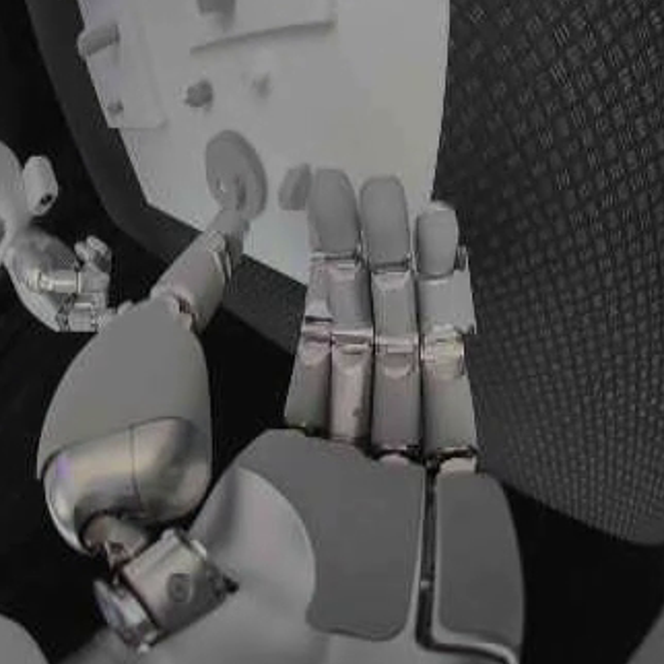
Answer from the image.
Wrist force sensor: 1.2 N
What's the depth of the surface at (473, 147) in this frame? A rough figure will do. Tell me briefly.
I'd estimate 11 centimetres.
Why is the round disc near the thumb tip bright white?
It isn't, it looks grey.
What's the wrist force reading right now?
1.2 N
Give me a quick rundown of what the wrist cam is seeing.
A robotic hand with grey padded fingers and metallic joints is held palm toward the camera, over a pale board with several small parts on it. Part of what looks like a second robot hand shows at the left edge. A dark textured mesh surface fills the right side, and the rest of the background is mostly black.
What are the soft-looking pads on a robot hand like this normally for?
They help the hand grip objects without slipping or damaging them.
